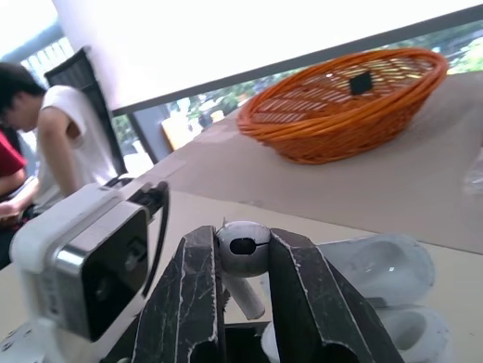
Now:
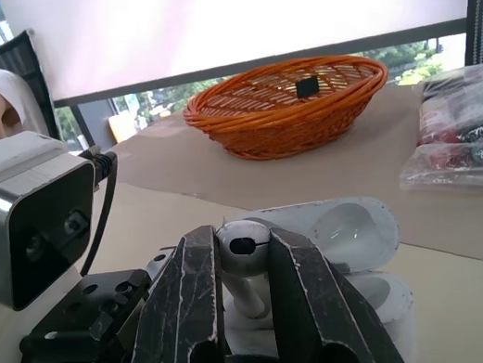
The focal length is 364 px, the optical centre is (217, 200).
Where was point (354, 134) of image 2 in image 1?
[413, 132]
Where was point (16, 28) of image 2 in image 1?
[75, 44]
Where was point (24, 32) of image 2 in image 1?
[82, 50]
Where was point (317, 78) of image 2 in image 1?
[371, 73]
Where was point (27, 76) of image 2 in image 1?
[87, 89]
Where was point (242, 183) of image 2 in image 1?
[297, 189]
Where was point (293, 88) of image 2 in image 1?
[346, 85]
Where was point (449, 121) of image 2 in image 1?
out of view
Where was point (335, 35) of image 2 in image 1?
[388, 22]
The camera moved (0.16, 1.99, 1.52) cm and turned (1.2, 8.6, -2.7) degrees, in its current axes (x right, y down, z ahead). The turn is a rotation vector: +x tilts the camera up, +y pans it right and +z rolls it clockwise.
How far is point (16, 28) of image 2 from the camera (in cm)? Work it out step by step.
Match in image 1: (75, 44)
Lens distortion: small
Without the rotation = (75, 44) rotated by (-1.2, -8.6, 2.7) degrees = (17, 34)
Shift in y = 34 - 28 = 6 px, too small to triangulate
Depth ≈ 132.3 cm
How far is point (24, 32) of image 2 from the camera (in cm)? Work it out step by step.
Match in image 1: (82, 50)
Lens distortion: small
Without the rotation = (82, 50) rotated by (-1.2, -8.6, 2.7) degrees = (25, 41)
Shift in y = 41 - 32 = 9 px, too small to triangulate
Depth ≈ 113.9 cm
